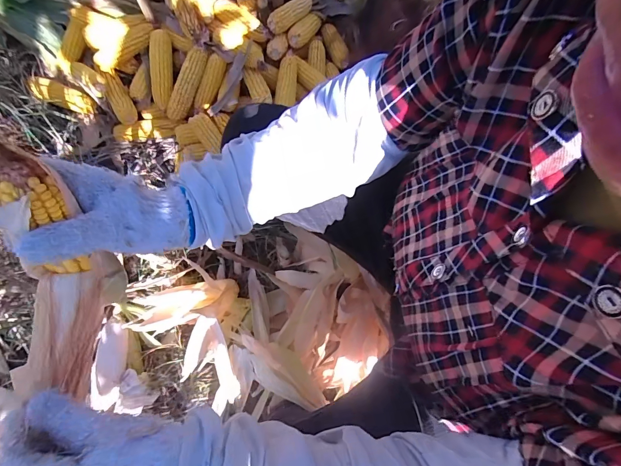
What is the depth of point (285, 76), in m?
0.859
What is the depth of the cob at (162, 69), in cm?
87.5
